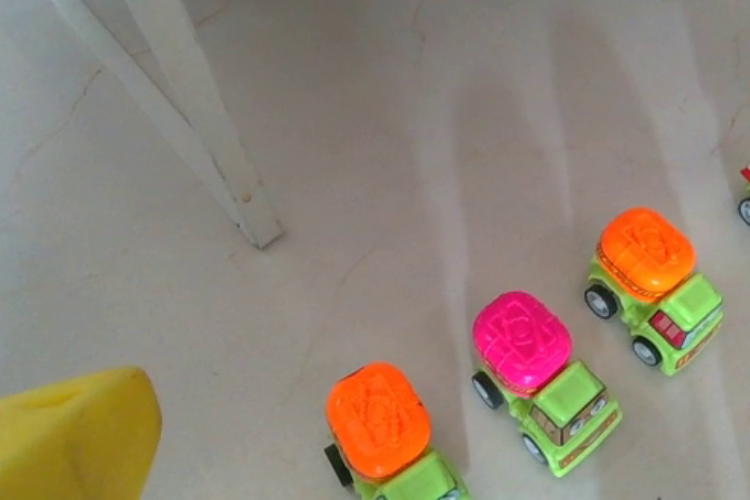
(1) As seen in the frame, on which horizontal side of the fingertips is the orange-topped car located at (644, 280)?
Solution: right
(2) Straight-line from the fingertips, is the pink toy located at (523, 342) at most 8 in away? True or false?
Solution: True
